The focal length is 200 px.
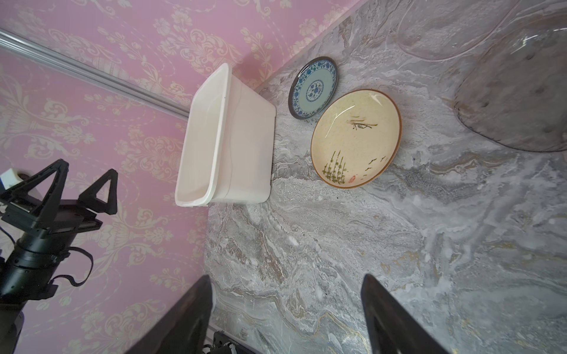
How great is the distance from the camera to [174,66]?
0.661 meters

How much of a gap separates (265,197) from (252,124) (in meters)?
0.183

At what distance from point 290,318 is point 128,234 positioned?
593 millimetres

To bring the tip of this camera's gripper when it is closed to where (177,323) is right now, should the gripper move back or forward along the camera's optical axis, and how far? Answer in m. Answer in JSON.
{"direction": "back", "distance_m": 0.026}

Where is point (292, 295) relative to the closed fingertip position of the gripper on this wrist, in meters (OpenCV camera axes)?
(0.019, 0.196, 0.335)

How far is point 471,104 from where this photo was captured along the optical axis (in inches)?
10.97

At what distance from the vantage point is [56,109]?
1.967ft

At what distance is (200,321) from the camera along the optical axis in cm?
8.6

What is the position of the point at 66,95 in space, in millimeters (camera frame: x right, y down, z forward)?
(-680, -229, 621)

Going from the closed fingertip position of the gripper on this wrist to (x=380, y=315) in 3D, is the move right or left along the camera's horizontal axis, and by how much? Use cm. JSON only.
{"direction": "right", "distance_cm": 3.9}

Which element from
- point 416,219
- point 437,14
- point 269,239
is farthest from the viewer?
point 269,239

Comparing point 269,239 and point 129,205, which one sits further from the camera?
point 129,205

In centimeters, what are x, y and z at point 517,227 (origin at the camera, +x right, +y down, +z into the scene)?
(26.9, 5.8, 22.8)

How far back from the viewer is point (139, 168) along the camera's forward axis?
72.3 cm

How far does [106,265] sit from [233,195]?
1.644ft

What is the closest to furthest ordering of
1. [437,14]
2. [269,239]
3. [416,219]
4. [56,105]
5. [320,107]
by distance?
[416,219]
[437,14]
[320,107]
[269,239]
[56,105]

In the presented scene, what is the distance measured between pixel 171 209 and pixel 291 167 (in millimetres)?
543

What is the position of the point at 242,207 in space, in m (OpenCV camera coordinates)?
(-0.132, 0.101, 0.634)

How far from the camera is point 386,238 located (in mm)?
322

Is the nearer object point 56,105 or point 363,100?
point 363,100

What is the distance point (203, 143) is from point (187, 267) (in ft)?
1.532

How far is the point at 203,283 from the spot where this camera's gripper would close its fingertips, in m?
0.037

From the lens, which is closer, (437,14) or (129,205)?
(437,14)

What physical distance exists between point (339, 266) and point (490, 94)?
0.329 meters

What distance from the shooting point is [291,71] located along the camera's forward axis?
0.592 m

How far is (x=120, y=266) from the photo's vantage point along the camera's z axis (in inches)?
24.97

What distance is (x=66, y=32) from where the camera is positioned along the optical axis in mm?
553
